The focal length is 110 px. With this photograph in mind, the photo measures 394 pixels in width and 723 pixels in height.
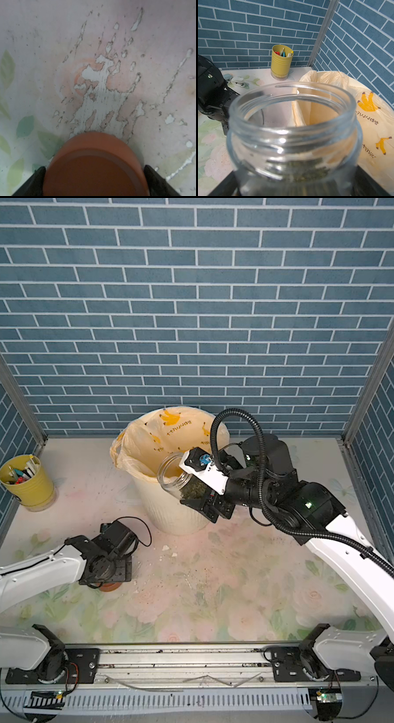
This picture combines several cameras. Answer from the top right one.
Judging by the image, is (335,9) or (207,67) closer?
(207,67)

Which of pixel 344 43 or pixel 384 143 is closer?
pixel 384 143

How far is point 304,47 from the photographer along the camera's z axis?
0.783 meters

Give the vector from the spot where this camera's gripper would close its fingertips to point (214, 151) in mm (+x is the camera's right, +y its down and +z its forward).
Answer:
(-285, 122, 283)

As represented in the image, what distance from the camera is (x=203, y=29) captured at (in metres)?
0.494

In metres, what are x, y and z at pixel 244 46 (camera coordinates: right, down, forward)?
(-0.288, -0.266, 0.617)

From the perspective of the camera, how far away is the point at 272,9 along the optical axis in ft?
1.801

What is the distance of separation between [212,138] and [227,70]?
41.8 cm

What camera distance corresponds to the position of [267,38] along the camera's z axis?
63.7cm

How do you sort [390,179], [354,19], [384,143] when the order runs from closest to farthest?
[390,179]
[384,143]
[354,19]

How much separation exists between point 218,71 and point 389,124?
1.356 ft

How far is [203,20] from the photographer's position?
47.1 cm

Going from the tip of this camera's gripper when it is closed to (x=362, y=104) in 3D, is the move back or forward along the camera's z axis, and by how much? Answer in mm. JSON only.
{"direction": "forward", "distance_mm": 243}

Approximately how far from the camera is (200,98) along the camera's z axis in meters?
0.192

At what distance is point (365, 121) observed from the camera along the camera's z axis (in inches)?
13.68

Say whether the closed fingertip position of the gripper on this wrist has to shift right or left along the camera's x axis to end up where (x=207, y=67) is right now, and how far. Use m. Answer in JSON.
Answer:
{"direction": "left", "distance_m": 0.163}

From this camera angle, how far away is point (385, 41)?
459 millimetres

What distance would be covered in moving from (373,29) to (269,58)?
56.5 centimetres

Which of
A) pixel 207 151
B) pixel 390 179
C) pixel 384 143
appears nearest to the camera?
pixel 390 179

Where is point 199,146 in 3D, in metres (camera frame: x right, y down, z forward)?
(-0.337, 0.159, 0.372)

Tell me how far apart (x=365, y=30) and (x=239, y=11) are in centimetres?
58.1

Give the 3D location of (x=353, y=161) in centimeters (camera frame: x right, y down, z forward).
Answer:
(4.6, 4.8, 8.9)

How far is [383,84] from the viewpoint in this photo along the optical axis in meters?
0.483

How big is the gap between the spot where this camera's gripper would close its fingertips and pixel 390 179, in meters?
0.210

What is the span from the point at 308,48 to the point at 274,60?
1.064 ft

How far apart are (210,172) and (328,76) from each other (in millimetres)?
466

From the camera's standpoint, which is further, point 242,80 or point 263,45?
point 263,45
